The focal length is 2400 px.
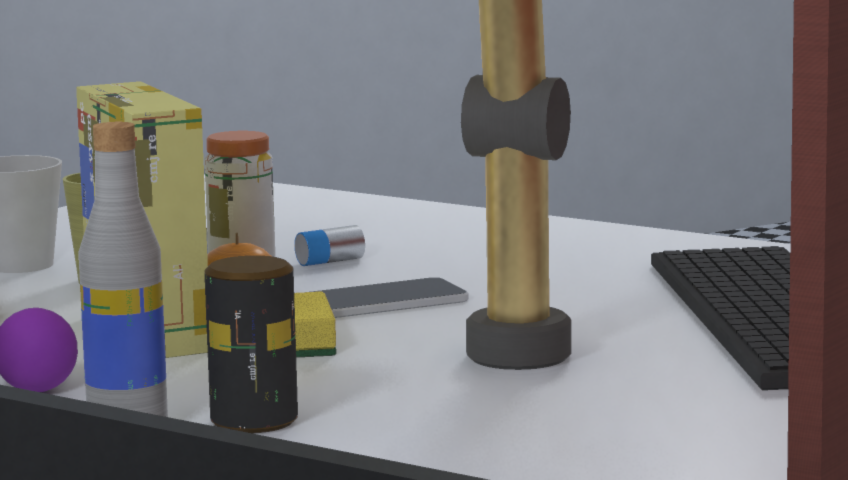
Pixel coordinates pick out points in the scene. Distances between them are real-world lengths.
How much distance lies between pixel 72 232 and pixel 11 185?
8.4 cm

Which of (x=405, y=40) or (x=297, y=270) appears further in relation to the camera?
(x=405, y=40)

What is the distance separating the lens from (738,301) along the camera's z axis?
2.07m

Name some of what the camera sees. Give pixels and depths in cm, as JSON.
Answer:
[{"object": "jar", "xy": [239, 190], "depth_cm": 214.3}, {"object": "phone", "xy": [393, 296], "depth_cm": 215.1}]

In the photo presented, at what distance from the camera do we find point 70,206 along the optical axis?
2232 millimetres

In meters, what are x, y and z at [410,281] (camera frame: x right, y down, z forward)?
(-0.012, 0.038, 2.206)

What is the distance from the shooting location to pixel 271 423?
177.6cm

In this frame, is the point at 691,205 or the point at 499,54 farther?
the point at 691,205

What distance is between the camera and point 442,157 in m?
5.16

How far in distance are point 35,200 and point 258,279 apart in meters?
0.60

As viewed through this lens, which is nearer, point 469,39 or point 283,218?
point 283,218

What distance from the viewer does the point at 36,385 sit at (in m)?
1.88

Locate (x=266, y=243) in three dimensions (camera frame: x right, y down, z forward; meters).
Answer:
(-0.142, 0.003, 2.166)

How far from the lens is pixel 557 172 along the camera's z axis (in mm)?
5305

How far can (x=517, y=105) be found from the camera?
1.90 m

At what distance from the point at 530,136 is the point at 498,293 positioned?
135 millimetres

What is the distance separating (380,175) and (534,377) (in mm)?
3198

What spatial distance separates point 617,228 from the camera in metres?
2.45
